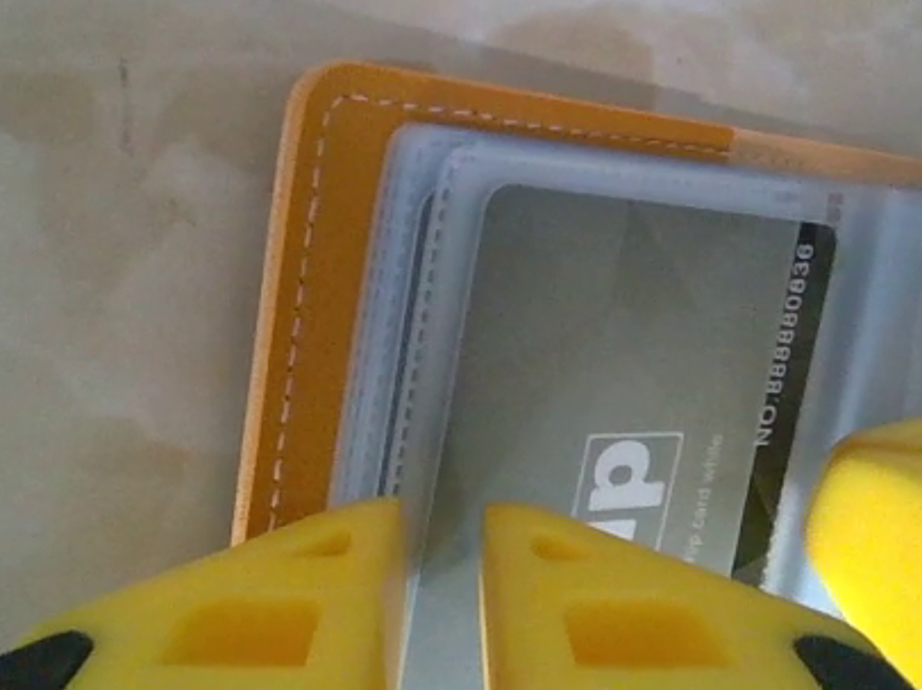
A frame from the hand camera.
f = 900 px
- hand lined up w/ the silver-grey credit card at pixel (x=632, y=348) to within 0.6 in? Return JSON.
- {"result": false}
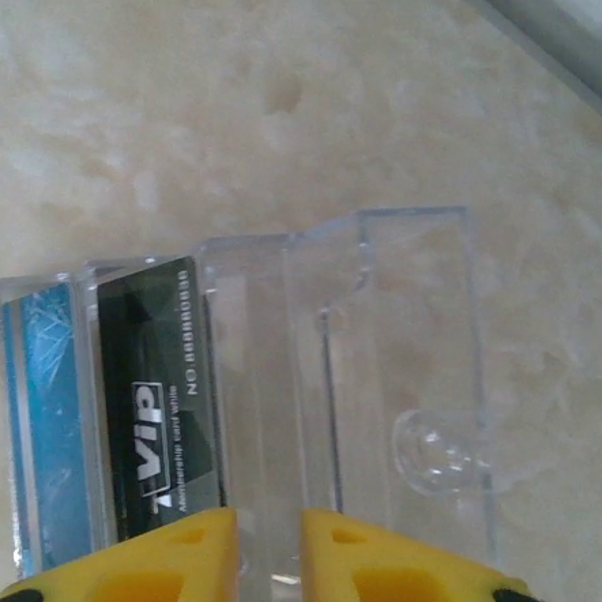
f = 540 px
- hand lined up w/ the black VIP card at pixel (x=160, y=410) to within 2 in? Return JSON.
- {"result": true}
